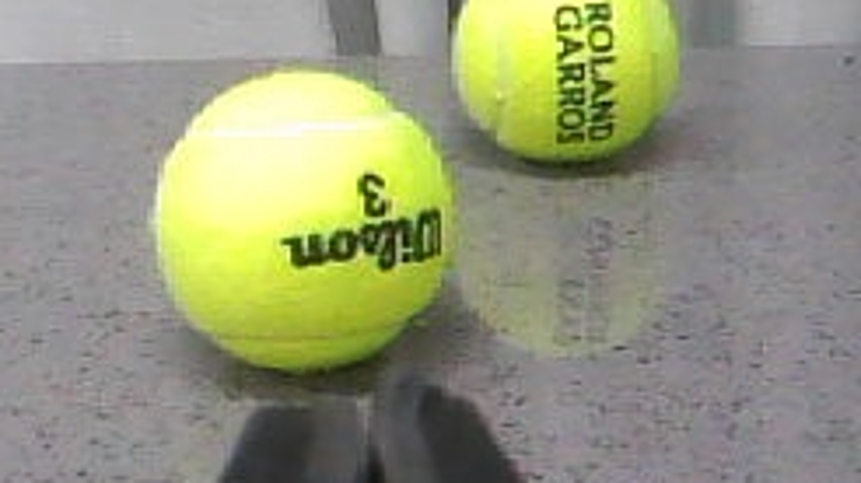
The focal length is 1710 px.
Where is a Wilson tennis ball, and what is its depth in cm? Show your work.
Position in the image: (306, 208)
Opposite edges: (207, 337), (393, 109)
Size in pixels = sqrt((393 - 207)^2 + (337 - 109)^2) = 294 px
Physical size: about 6.5 cm
Depth = focal length * physical size / size in pixels = 1710 * 6.5 / 294 = 37.8 cm
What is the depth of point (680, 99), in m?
0.60
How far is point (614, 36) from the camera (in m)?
0.50
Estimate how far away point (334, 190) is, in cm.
36.6
